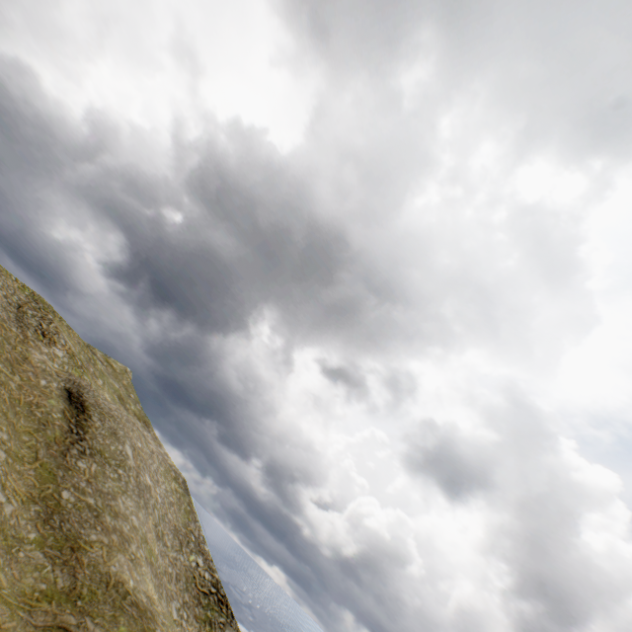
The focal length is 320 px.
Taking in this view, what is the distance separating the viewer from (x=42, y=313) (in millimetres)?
38344

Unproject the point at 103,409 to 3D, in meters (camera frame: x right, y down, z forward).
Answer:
(-22.67, 9.94, 33.66)

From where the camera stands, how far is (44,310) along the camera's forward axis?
130ft

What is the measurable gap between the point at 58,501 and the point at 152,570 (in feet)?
37.0

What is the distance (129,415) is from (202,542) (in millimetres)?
21600

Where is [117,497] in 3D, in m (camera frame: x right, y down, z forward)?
(-16.40, 14.94, 26.05)

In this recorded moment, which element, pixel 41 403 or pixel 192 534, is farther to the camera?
pixel 192 534

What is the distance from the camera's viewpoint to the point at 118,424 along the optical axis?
33625mm

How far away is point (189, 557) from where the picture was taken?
37.0 m

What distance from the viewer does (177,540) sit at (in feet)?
118

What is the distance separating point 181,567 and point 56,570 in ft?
72.1

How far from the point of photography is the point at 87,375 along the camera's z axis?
38562 millimetres

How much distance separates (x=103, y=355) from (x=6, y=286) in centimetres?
2839

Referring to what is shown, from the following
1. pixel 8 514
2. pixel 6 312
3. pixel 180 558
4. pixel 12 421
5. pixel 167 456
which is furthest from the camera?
pixel 167 456

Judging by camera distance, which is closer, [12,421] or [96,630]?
[96,630]

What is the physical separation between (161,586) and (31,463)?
16111mm

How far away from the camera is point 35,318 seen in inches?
1416

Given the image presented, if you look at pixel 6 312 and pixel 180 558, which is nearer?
pixel 6 312

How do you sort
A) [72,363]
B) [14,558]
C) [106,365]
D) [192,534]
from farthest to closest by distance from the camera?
[106,365], [192,534], [72,363], [14,558]

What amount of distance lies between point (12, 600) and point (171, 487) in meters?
30.8

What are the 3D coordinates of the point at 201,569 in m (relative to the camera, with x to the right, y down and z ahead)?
(-13.54, 30.06, 37.50)

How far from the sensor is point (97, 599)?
17062mm

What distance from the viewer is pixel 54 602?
50.6 ft
